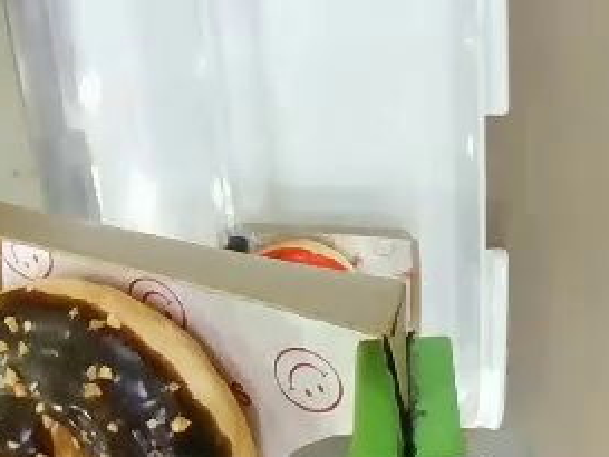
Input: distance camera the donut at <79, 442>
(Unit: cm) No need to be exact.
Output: approx. 17 cm
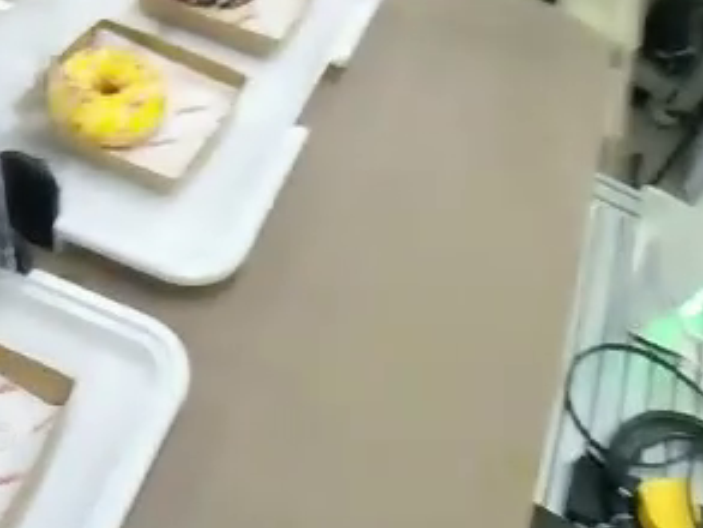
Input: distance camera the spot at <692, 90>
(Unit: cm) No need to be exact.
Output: approx. 228 cm
